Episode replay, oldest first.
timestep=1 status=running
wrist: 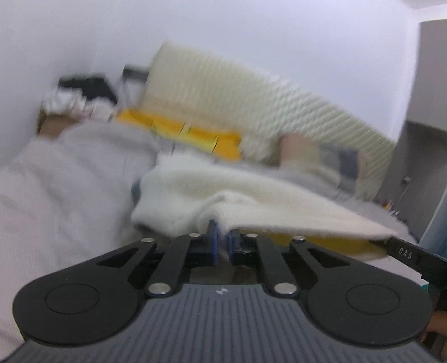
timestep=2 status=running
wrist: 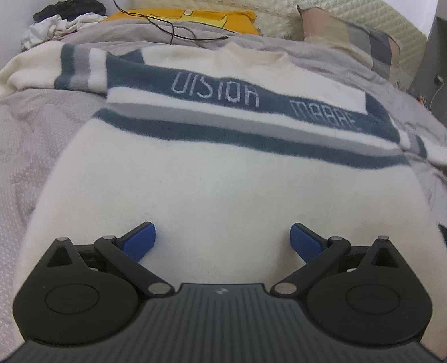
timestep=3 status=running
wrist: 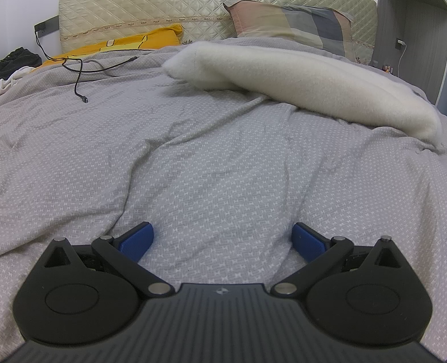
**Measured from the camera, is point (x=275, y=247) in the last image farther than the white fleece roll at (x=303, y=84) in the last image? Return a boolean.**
False

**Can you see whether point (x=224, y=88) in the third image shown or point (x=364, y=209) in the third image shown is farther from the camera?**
Comparing point (x=364, y=209) in the third image shown and point (x=224, y=88) in the third image shown, the more distant object is point (x=224, y=88) in the third image shown.

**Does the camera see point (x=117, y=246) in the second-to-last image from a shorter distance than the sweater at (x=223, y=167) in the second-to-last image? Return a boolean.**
True

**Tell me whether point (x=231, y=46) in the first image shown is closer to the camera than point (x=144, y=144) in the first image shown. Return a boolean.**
False

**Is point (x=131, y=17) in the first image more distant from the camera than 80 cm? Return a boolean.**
True

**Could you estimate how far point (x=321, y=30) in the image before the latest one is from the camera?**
Point (x=321, y=30) in the image before the latest one has a depth from the camera of 71.6 cm.

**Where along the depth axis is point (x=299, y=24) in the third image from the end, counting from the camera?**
Along the camera's viewing axis, point (x=299, y=24) in the third image from the end is 106.6 cm out.

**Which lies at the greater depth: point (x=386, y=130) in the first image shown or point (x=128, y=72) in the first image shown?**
Of the two, point (x=386, y=130) in the first image shown and point (x=128, y=72) in the first image shown, the farther is point (x=386, y=130) in the first image shown.

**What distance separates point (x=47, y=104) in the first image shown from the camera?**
As far as I can tell, point (x=47, y=104) in the first image shown is 80.5 cm from the camera.

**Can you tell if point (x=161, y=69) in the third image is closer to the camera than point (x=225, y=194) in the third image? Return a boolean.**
False

